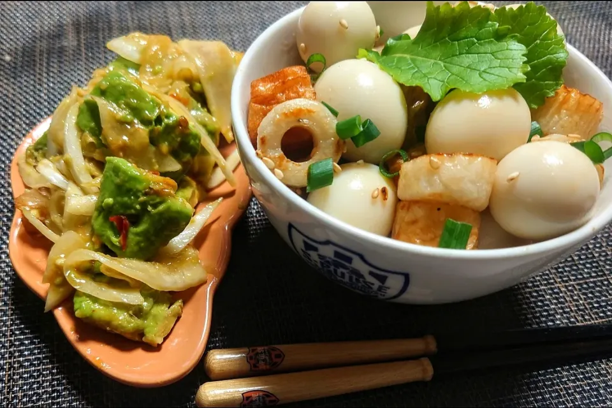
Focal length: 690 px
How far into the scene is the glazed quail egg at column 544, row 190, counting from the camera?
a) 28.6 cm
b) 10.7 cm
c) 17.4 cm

c) 17.4 cm

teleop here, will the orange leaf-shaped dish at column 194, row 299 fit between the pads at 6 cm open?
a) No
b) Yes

a) No

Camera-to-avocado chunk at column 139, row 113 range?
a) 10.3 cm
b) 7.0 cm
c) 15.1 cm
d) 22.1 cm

d) 22.1 cm

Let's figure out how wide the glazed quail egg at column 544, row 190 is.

2.5 cm.

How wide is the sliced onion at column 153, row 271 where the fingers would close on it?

0.9 cm.

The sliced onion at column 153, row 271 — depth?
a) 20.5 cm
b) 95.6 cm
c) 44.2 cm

a) 20.5 cm

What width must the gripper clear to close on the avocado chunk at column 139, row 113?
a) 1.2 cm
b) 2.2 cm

b) 2.2 cm

